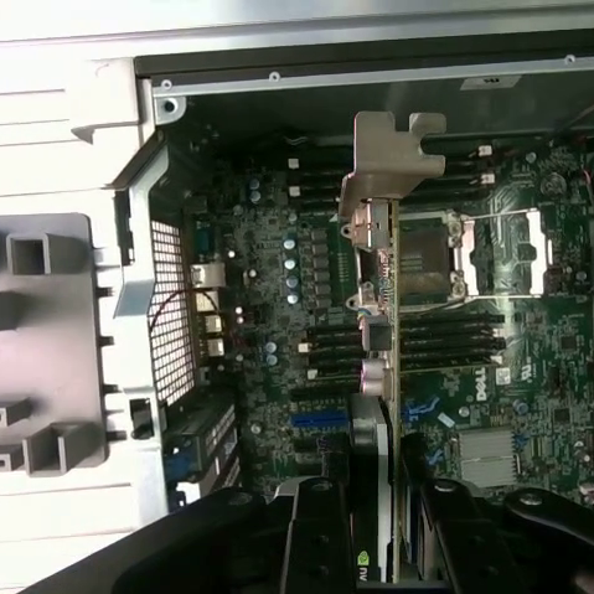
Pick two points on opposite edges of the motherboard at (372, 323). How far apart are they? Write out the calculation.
Real size ≈ 30.2 cm
Edge pixels: (203, 329), (591, 317)
Size in pixels = √((591 − 203)² + (329 − 317)²) = 388 px
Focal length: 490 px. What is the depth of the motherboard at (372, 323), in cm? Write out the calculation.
Depth = focal length × real size / size in pixels = 490 × 30.2 / 388 = 38.1 cm
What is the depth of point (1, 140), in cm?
38.5
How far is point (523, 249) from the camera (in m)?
0.370
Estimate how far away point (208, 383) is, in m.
0.362
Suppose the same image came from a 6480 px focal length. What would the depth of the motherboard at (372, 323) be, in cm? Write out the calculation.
Depth = focal length × real size / size in pixels = 6480 × 30.2 / 388 = 504.4 cm
